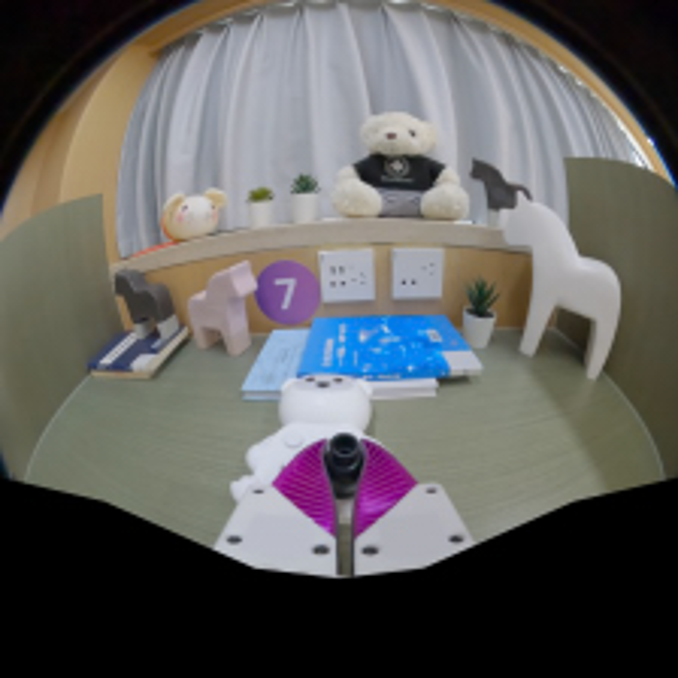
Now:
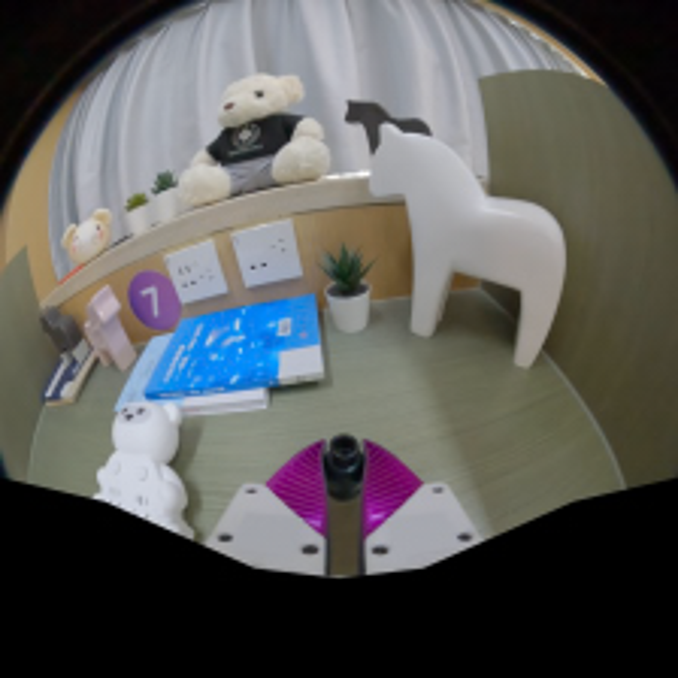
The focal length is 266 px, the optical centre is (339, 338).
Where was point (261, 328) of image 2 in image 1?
[413, 334]
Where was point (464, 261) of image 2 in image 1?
[565, 300]
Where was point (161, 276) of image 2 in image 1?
[307, 271]
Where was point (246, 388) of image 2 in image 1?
[420, 377]
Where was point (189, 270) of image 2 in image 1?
[342, 271]
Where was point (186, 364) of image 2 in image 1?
[345, 354]
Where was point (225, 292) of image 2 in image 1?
[371, 298]
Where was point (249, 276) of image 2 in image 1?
[398, 289]
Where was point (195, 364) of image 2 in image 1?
[357, 354]
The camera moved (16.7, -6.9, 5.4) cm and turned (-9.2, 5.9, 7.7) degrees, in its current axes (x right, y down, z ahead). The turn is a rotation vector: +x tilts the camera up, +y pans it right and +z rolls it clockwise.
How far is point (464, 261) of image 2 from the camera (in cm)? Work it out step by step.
In image 1: (565, 300)
Lens distortion: too large to triangulate
Depth by eye: about 24.4 cm
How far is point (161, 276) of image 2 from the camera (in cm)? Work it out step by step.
In image 1: (307, 271)
Lens distortion: too large to triangulate
Depth by eye: about 34.3 cm
